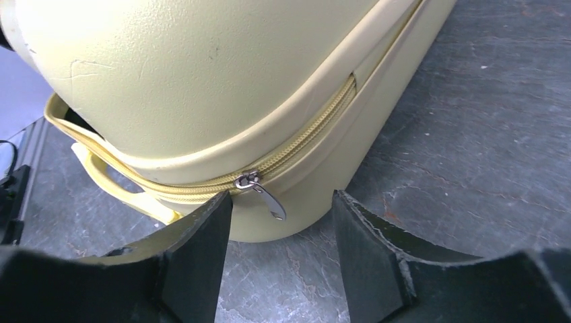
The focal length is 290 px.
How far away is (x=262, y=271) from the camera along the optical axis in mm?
242

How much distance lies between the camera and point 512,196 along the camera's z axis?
20.4cm

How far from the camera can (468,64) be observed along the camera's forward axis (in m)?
0.290

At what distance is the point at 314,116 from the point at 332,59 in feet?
0.089

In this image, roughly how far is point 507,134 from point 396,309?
0.769 ft

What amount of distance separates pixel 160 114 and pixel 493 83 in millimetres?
289

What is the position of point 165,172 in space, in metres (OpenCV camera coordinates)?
(-0.060, 0.005, 0.146)

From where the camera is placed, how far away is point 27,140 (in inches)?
25.00

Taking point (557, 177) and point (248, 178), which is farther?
point (557, 177)

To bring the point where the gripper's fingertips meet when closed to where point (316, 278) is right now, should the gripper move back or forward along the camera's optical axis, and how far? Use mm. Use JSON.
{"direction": "forward", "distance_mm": 72}

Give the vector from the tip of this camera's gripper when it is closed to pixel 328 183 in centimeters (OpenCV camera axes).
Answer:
(3.0, -0.4, 3.6)

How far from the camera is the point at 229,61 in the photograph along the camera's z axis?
0.365 ft

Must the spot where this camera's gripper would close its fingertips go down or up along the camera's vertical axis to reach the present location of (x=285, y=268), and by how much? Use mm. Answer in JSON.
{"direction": "down", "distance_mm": 69}

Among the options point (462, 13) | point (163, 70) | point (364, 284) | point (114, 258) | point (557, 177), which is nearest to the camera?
point (114, 258)

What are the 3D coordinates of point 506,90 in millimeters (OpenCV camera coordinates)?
(197, -64, 256)

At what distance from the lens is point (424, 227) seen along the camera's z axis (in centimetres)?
21.4

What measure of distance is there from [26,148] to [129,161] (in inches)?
25.68

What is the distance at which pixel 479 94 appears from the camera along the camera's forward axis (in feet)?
0.868

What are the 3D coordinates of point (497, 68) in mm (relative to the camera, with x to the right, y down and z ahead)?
(203, -89, 273)

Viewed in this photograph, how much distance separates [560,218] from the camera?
7.31 inches

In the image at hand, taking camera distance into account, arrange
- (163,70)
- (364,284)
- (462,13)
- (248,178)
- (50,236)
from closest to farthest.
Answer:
(364,284) < (163,70) < (248,178) < (462,13) < (50,236)

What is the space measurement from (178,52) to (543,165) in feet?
0.825

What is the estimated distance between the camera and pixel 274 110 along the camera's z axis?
128 mm

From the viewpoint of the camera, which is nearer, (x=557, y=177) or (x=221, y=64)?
(x=221, y=64)

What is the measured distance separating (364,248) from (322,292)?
0.143 m

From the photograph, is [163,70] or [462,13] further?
[462,13]

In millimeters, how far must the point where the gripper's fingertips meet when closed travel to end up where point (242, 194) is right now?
22
